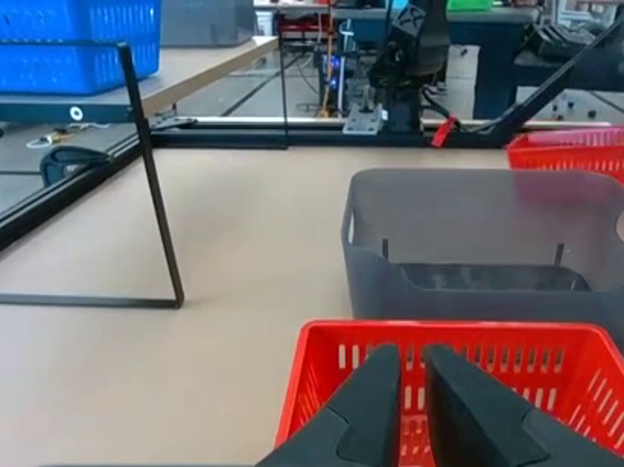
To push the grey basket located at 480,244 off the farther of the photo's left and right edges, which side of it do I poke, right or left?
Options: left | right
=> right
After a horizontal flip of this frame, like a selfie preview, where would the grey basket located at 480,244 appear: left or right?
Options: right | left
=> left
